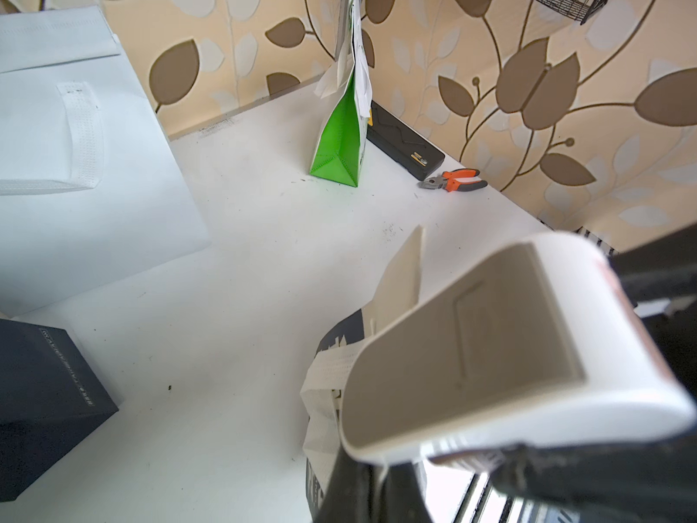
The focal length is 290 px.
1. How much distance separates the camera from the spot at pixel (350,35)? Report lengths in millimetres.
385
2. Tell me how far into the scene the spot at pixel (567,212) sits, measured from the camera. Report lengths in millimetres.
622
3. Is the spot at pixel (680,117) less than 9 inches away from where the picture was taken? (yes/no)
no
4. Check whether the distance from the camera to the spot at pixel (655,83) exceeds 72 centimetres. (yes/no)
no
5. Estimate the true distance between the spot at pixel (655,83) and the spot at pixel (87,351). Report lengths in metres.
0.886
